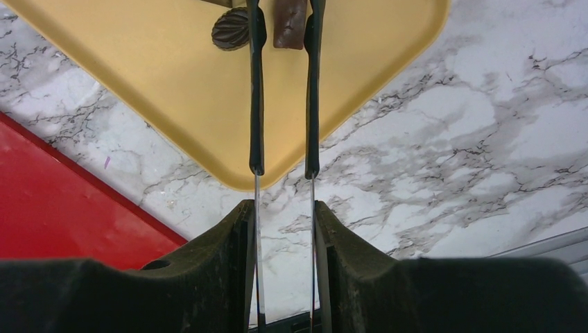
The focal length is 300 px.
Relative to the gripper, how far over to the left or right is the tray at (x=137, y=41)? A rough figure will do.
11 cm to the left
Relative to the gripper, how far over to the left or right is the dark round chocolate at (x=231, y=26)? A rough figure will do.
4 cm to the left
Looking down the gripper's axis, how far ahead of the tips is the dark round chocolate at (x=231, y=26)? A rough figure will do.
around 13 cm
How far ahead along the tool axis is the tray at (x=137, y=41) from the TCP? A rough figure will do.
around 12 cm
